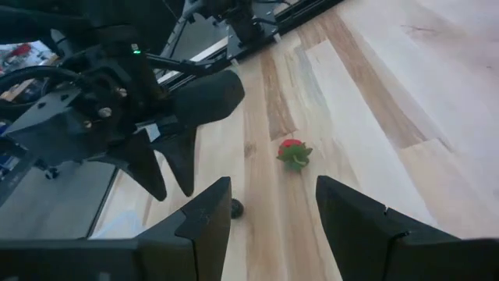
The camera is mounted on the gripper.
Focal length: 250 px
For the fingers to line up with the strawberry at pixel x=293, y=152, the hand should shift four centimetres to the right.
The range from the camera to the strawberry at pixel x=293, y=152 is twenty-nine centimetres.
